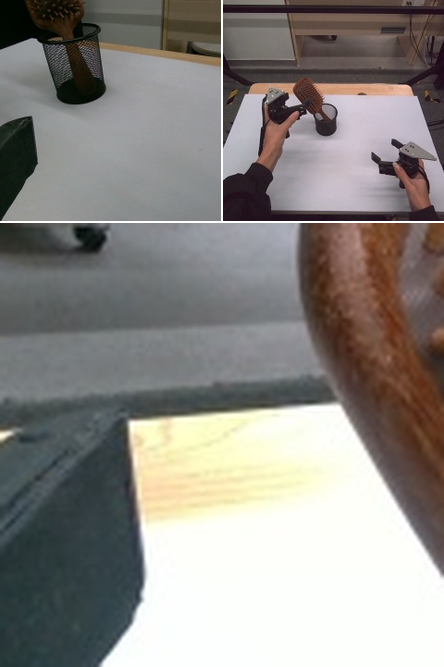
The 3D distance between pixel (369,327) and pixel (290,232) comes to 2.06 m.
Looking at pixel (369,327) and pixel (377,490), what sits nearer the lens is pixel (369,327).
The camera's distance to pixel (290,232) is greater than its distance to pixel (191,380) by 0.54 m.
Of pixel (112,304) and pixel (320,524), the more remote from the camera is pixel (112,304).
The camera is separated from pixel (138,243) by 1.95 m.
